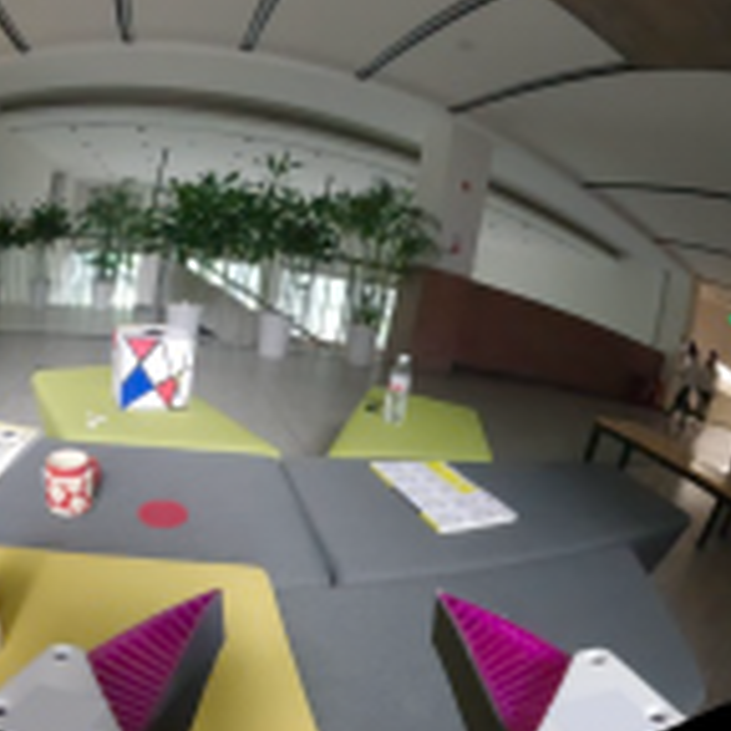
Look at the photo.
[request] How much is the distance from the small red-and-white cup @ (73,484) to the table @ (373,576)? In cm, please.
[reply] About 52.0 cm
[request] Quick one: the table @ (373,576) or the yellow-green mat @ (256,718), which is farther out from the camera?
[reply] The table
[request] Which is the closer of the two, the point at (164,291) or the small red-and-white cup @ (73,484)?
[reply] The small red-and-white cup @ (73,484)
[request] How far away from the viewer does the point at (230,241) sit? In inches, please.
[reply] About 148.4 in
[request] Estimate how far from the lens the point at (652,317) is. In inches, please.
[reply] About 318.2 in
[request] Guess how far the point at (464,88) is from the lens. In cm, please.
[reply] About 373.2 cm
